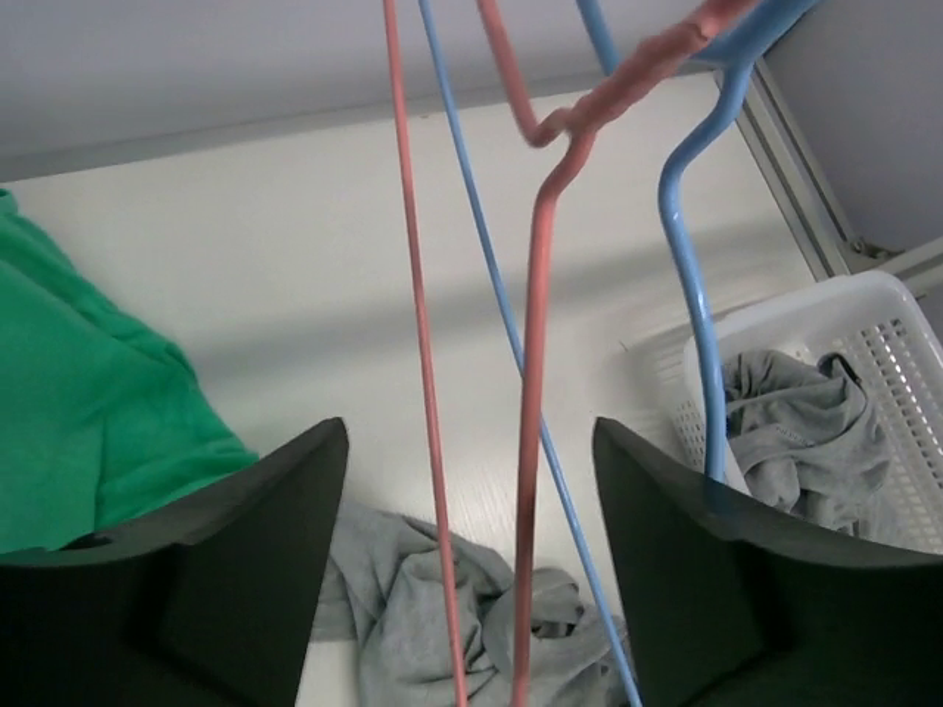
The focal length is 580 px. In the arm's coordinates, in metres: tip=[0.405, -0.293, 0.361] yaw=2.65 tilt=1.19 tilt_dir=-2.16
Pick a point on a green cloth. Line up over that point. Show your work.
Green cloth: at (112, 433)
Where the gripper would land: (380, 503)
Error right in the image ≈ -0.199 m
Error up in the image ≈ 0.045 m
Image right, in the arm's axes = (cos(yaw), sin(yaw)) = (cos(2.65), sin(2.65)) = (-0.882, 0.472)
Image up, in the arm's axes = (-sin(yaw), cos(yaw)) = (-0.472, -0.882)
Move = error right × image right + error up × image up = -0.199 × (-0.882, 0.472) + 0.045 × (-0.472, -0.882) = (0.154, -0.134) m
Goal = tip + move = (0.405, -0.293) + (0.154, -0.134) = (0.559, -0.427) m
Distance to move = √(0.154² + (-0.134)²) = 0.204 m
Already lined up (within 0.02 m)? 0.204 ≥ 0.02, so no
